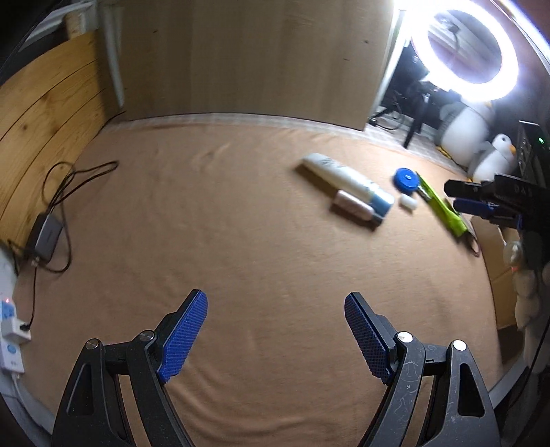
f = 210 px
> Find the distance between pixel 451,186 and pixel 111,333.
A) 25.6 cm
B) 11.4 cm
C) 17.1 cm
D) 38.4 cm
D
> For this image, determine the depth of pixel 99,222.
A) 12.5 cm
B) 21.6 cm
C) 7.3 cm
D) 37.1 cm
B
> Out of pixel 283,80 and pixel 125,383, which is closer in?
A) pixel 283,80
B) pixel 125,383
B
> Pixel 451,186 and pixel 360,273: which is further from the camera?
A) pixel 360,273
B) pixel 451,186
A
